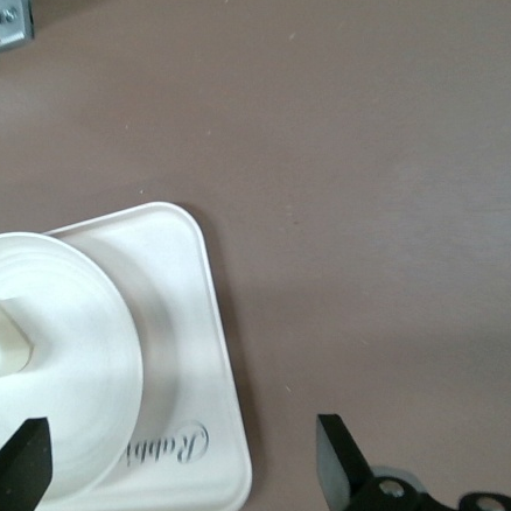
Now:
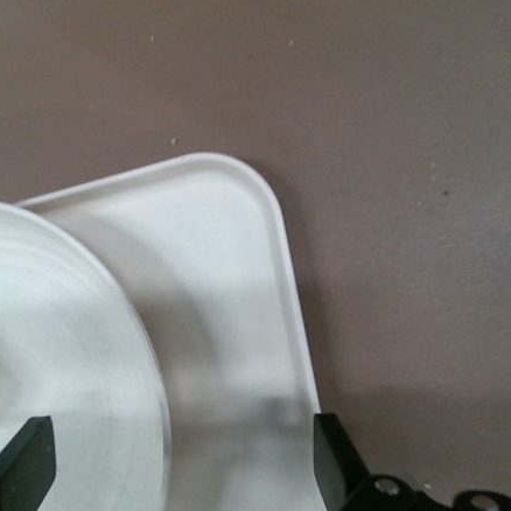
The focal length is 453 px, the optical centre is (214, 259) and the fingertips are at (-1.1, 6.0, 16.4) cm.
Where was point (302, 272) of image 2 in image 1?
[218, 272]
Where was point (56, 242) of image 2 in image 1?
[72, 255]
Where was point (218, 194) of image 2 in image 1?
[168, 225]
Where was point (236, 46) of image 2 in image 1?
[176, 133]
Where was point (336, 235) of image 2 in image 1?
[236, 249]
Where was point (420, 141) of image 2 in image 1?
[281, 192]
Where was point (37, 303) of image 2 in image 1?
[61, 293]
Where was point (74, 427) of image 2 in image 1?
[86, 371]
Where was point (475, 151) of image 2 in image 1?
[311, 198]
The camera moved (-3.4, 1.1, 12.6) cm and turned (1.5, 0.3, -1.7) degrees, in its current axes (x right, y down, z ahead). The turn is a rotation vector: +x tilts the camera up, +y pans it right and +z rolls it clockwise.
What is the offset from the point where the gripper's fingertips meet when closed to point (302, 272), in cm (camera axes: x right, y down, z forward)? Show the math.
In image 1: (218, 272)
Lens distortion: small
Corrected for the turn = (218, 272) rotated by (-1.5, -0.3, 1.7) degrees = (215, 284)
Disparity in x = 215 - 302 = -87 px
Pixels from centre = 215 - 214 = 1 px
Depth = (focal length * move right - pixels from centre * move ahead) / disparity = (453 * (-3.4) - 1 * 12.6) / (-87) = (-1540.2 - 12.6) / (-87) = -1552.8 / (-87) = 17.8 cm
Right of the camera = (x - centre x) * depth / focal length = (302 - 214) * 17.8 / 453 = 3.5 cm
Down from the camera = (y - centre y) * depth / focal length = (272 - 259) * 17.8 / 453 = 0.5 cm
From the fingertips = (right, down, depth) - fingertips = (3.5, 0.5, 17.8) - (-1.1, 6.0, 16.4) = (4.6, -5.5, 1.4) cm
Would the fingertips close on that exact spot? no
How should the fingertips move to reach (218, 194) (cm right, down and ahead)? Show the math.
In image 1: (168, 225)
Lens distortion: small
Corrected for the turn = (168, 225) rotated by (-1.5, -0.3, 1.7) degrees = (167, 236)
Disparity in x = 167 - 218 = -51 px
Pixels from centre = 167 - 214 = -47 px
Depth = (focal length * move right - pixels from centre * move ahead) / disparity = (453 * (-3.4) - (-47) * 12.6) / (-51) = (-1540.2 - (-592.2)) / (-51) = -948 / (-51) = 18.6 cm
Right of the camera = (x - centre x) * depth / focal length = (218 - 214) * 18.6 / 453 = 0.2 cm
Down from the camera = (y - centre y) * depth / focal length = (194 - 259) * 18.6 / 453 = -2.7 cm
From the fingertips = (right, down, depth) - fingertips = (0.2, -2.7, 18.6) - (-1.1, 6.0, 16.4) = (1.3, -8.7, 2.2) cm
Would the fingertips close on that exact spot? no
